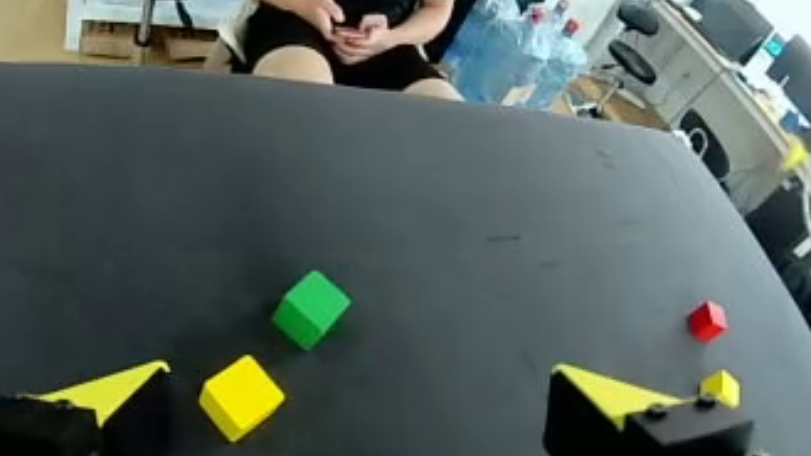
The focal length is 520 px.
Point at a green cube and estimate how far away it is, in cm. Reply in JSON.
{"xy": [311, 309], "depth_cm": 28.8}
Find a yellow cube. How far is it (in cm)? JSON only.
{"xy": [240, 395], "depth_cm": 23.7}
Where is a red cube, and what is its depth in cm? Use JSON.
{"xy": [706, 321], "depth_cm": 45.2}
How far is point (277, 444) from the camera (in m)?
0.25
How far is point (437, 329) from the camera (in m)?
0.35
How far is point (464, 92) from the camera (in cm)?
221.1
